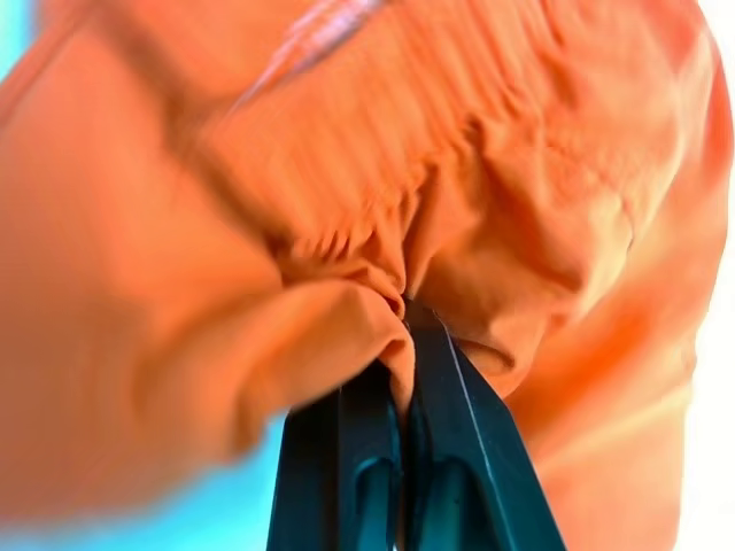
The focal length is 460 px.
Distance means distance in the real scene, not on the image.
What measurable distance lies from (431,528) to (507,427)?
1.7cm

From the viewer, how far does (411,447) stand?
0.062m

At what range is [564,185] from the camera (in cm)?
8.2

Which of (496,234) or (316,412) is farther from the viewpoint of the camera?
(496,234)

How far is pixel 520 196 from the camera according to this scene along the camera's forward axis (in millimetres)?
79

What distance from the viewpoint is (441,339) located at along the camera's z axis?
68 mm

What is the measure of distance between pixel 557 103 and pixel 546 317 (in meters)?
0.040

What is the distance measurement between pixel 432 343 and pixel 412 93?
0.133 ft

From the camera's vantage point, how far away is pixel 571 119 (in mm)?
84

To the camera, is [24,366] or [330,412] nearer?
[330,412]

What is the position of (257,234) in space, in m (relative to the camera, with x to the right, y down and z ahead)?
(-0.016, -0.006, 0.069)

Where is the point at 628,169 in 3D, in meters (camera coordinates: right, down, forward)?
(0.053, -0.021, 0.088)

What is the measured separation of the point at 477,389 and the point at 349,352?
1.9 cm

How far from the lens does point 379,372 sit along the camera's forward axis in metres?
0.064

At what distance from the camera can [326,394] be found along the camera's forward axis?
0.061m

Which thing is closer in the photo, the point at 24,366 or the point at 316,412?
the point at 316,412

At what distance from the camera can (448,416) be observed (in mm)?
61

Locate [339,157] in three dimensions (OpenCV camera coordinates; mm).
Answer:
(-3, -18, 70)

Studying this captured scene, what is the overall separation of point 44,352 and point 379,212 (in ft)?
0.219

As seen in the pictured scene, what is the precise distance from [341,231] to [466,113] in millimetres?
30

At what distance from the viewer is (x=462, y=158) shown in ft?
0.254
